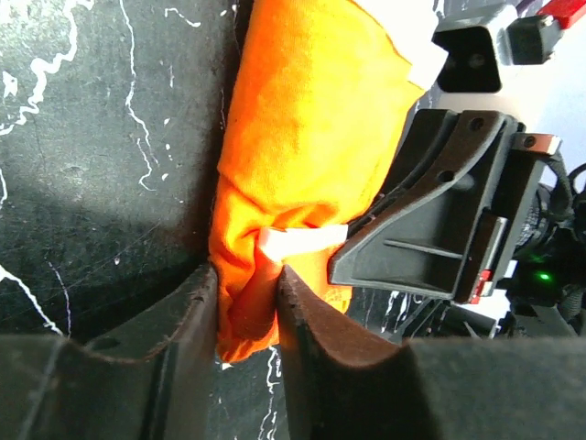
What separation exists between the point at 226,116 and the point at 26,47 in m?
0.066

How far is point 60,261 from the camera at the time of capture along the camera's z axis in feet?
0.323

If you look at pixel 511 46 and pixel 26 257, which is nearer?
pixel 26 257

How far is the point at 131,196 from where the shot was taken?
11.2cm

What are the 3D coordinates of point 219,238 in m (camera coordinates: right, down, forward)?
(-0.026, 0.006, 0.134)

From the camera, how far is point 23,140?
84 mm

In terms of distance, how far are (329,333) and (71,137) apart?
77 millimetres

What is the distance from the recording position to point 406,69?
0.506ft

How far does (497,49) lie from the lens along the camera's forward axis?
0.223 meters

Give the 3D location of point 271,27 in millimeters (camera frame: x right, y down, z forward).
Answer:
(-7, -60, 123)

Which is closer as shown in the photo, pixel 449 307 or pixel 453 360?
pixel 453 360

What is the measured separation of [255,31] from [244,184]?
4.9cm

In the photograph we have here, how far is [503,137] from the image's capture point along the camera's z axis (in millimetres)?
211

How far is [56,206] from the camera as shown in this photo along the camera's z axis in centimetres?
9.4

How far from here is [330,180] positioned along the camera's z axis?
0.146 m

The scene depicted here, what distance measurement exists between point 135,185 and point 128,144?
0.012 metres

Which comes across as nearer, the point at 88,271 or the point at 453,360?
the point at 453,360

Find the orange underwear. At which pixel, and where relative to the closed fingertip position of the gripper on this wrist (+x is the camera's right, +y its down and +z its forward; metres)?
[311,137], offset (0.024, -0.046, -0.015)
